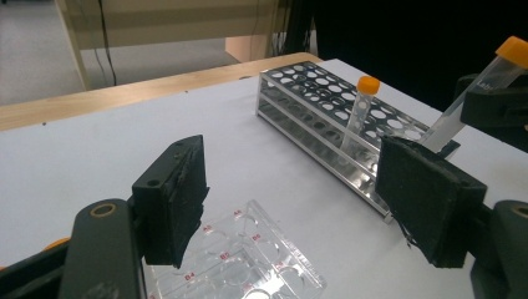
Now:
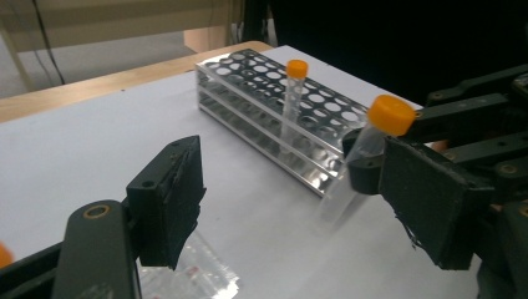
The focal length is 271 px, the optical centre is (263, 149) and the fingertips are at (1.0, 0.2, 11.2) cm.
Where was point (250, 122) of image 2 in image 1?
[310, 132]
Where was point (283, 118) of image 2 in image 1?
[346, 131]
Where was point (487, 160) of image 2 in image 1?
out of view
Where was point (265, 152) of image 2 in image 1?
[322, 161]
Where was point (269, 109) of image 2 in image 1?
[334, 120]
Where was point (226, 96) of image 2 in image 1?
[285, 104]
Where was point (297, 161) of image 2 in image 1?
[353, 172]
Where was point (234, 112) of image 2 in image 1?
[294, 121]
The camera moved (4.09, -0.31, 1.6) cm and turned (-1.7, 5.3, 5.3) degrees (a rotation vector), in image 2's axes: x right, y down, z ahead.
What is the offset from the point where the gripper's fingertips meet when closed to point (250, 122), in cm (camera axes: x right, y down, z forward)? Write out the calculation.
In image 1: (310, 132)
Lens distortion: small
Without the rotation = (310, 132) rotated by (1.7, -5.3, -5.3) degrees = (283, 121)
Parallax in x = 283 - 250 = 33 px
Pixels from centre = 283 - 263 = 20 px
Depth = (focal length · move right - pixels from centre · move ahead) / parallax = (271 · 4.09 - 20 · 1.6) / 33 = (1108.39 - 32) / 33 = 1076.39 / 33 = 32.6 cm
Right of the camera = (x - centre x) · depth / focal length = (250 - 263) · 32.6 / 271 = -1.6 cm
Down from the camera = (y - centre y) · depth / focal length = (122 - 149) · 32.6 / 271 = -3.2 cm
Offset = (right, down, depth) - fingertips = (-1.6, -3.2, 32.6) - (1.0, 0.2, 11.2) = (-2.6, -3.4, 21.4) cm
Between the fingers? no
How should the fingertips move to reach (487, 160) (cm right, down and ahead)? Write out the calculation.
In image 1: out of view, so can't triangulate
Depth by eye ≈ 12.2 cm
Right of the camera = (x - centre x) · depth / focal length = (487 - 263) · 12.2 / 271 = 10.1 cm
Down from the camera = (y - centre y) · depth / focal length = (160 - 149) · 12.2 / 271 = 0.5 cm
Offset = (right, down, depth) - fingertips = (10.1, 0.5, 12.2) - (1.0, 0.2, 11.2) = (9.1, 0.3, 1.0) cm
Between the fingers? no
